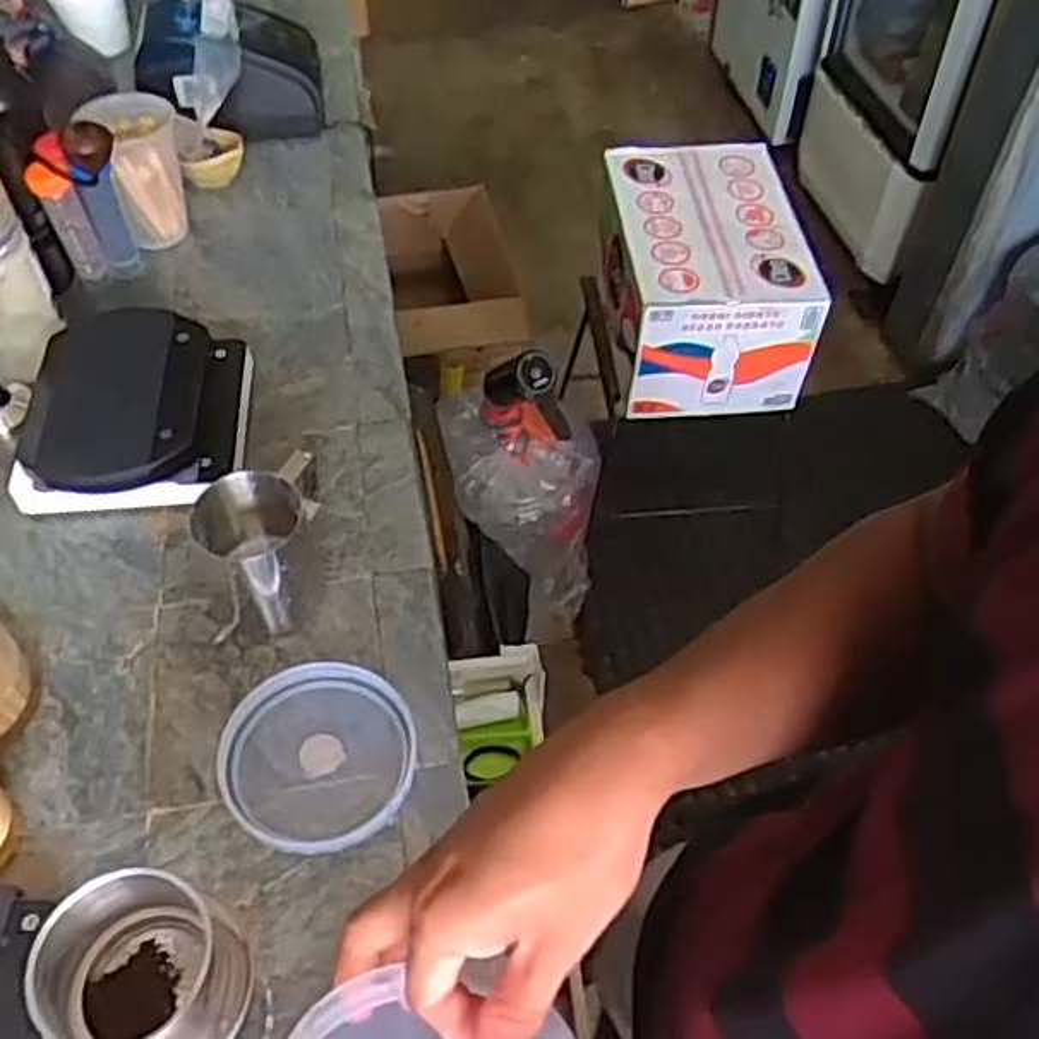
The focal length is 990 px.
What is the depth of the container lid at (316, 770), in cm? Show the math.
Opposite edges: (215, 758), (417, 758)
Real span ~ 12.5 cm
Span in the image = 417 - 215 = 202 px
Distance = focal length * real span / span in the image = 990 * 12.5 / 202 = 61.3 cm
